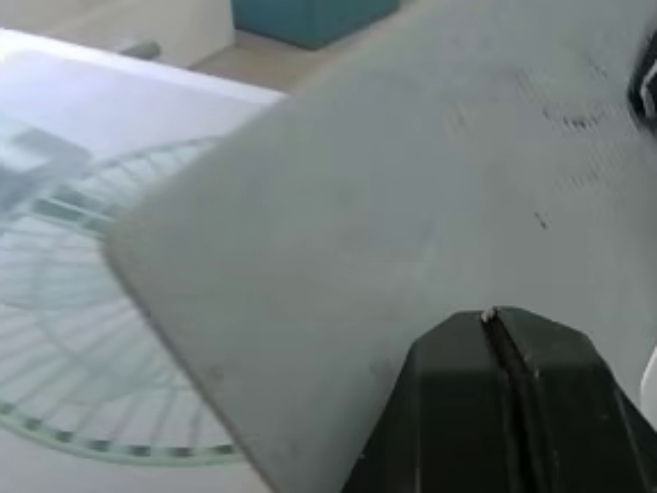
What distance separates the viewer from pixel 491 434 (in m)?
0.067

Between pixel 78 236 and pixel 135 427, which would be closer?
pixel 135 427

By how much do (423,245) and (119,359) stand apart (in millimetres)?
74

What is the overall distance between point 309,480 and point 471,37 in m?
0.072

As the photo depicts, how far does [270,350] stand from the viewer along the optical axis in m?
0.089

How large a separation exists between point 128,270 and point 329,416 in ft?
0.081

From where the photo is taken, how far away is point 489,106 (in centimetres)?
12.8

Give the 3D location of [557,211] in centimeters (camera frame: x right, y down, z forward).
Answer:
(3.4, -0.5, 13.2)

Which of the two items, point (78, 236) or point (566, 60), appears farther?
point (78, 236)

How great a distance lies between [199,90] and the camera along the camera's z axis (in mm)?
255

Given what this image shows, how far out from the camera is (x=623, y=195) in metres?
0.146

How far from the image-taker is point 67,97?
0.255m

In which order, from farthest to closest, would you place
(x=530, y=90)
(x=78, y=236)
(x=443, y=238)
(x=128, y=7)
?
(x=128, y=7) → (x=78, y=236) → (x=530, y=90) → (x=443, y=238)

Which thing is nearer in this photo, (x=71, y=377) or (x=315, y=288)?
(x=315, y=288)

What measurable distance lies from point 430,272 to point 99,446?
6.7 centimetres

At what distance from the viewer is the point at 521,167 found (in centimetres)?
12.9

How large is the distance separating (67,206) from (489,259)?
120 mm

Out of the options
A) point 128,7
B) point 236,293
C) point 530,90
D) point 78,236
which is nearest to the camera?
point 236,293

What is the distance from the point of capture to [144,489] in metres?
0.137

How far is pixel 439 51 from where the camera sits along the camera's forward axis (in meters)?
0.125

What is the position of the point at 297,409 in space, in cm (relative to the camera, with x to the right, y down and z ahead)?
(-0.3, 1.6, 8.9)

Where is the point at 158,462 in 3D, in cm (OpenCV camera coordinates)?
(-2.6, 3.3, 14.2)

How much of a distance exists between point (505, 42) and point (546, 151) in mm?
18
